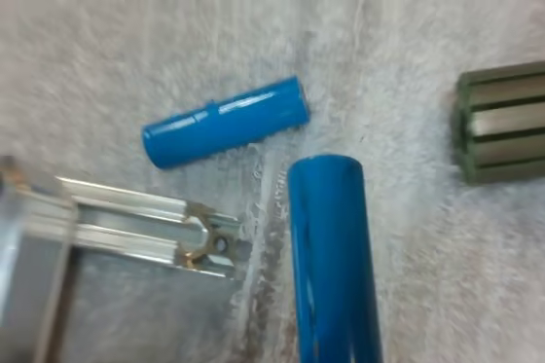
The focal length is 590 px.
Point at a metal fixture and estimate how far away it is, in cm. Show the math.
Pixel: (526, 122)
Endpoints: (519, 65), (533, 176)
Span in the image = √((533 - 519)² + (176 - 65)²) = 112 px
True span ≈ 3.8 cm
Depth = focal length × true span / span in the image = 590 × 3.8 / 112 = 20.0 cm
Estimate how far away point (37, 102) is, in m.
0.25
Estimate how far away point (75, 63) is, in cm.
25.4
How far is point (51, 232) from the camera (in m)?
0.21
